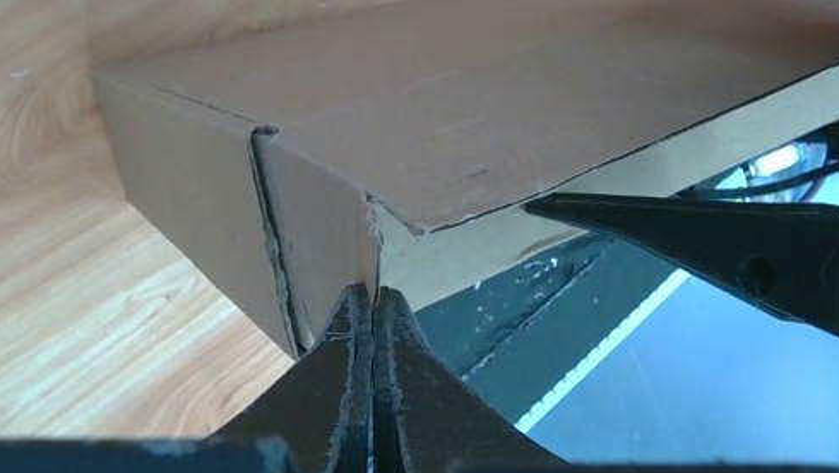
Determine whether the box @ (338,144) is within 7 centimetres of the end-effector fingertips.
yes
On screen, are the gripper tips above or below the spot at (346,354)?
above
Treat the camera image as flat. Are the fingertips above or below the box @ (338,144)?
below
